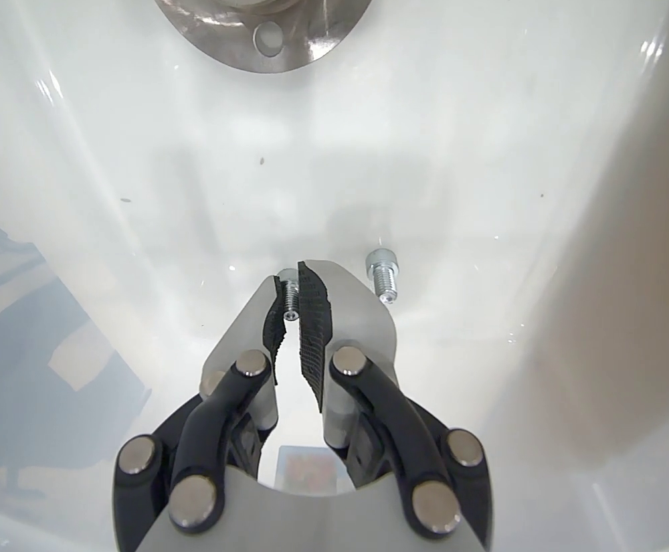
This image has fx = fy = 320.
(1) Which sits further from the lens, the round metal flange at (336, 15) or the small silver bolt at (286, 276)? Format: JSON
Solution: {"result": "small silver bolt"}
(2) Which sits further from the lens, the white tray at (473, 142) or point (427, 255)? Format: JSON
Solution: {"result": "point (427, 255)"}
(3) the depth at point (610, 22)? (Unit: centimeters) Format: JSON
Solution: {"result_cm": 7.7}
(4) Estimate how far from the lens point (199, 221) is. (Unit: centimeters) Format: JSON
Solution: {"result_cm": 12.1}
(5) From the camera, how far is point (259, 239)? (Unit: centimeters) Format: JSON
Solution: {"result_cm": 12.6}
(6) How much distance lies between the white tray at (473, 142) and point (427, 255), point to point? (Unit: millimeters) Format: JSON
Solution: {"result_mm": 44}
